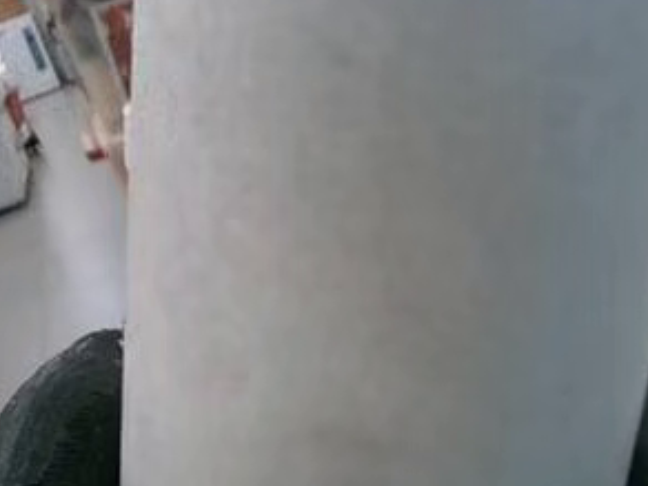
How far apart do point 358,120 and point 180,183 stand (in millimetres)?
12

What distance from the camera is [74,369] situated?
76mm

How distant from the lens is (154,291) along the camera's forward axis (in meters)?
0.060

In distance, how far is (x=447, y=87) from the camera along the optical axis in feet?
0.173

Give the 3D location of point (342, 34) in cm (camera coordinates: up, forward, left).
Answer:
(1.2, 5.3, -0.1)

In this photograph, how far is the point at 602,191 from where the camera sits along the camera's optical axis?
5.6 cm

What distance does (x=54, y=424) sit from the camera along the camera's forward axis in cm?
6.8

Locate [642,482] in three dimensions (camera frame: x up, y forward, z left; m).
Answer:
(-0.018, 0.069, -0.024)

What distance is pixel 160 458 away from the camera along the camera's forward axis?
6.1 cm

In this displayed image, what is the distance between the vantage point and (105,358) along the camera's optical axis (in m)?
0.077

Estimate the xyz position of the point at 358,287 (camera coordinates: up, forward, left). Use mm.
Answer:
(-3, 54, -2)

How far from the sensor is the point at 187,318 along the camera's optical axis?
5.8 cm

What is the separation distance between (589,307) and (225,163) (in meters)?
0.024

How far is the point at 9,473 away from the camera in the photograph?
64 mm
